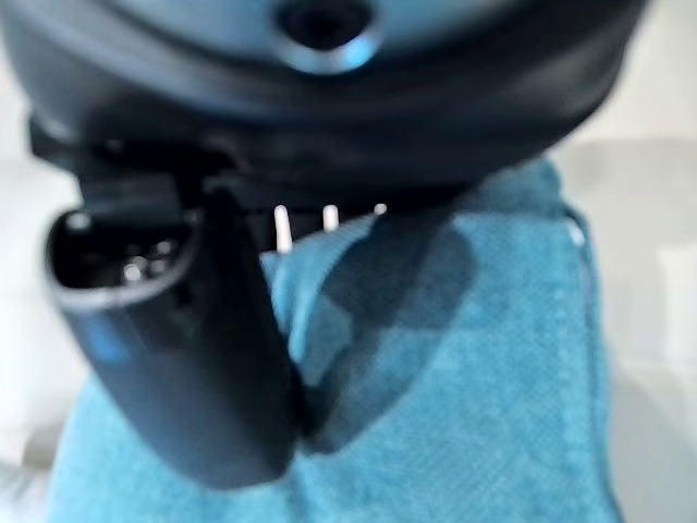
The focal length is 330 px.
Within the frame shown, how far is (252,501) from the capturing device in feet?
0.270

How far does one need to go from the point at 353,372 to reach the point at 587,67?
7.7 cm

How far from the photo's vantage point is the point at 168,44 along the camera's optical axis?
0.042m

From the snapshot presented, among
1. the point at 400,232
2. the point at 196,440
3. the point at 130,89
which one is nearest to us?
the point at 130,89

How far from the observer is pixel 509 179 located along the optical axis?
8.8 centimetres

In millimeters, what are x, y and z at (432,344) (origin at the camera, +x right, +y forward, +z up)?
(22, 84, -18)

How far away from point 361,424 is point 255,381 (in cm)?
2.9

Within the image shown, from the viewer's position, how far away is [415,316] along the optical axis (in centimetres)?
8.7

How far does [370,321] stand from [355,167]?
0.140 ft

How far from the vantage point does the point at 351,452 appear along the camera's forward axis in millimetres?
81

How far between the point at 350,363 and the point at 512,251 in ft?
0.167

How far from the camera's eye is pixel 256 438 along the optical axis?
0.248 ft

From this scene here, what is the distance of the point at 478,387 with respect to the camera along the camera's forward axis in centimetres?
7.9

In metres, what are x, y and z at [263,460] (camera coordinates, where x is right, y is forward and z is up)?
(-0.020, 0.079, -0.045)

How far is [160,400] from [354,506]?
51 mm

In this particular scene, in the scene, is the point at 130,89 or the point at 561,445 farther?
the point at 561,445

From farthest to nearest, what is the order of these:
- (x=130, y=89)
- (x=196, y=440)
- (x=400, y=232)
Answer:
(x=400, y=232), (x=196, y=440), (x=130, y=89)

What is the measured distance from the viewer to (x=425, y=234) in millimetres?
90

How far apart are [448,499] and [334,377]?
0.124 ft

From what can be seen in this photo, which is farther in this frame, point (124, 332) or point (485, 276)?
point (485, 276)

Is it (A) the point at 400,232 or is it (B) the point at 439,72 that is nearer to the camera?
(B) the point at 439,72

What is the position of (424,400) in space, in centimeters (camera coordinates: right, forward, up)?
(1.9, 8.1, -3.1)

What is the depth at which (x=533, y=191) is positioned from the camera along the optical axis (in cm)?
8.6
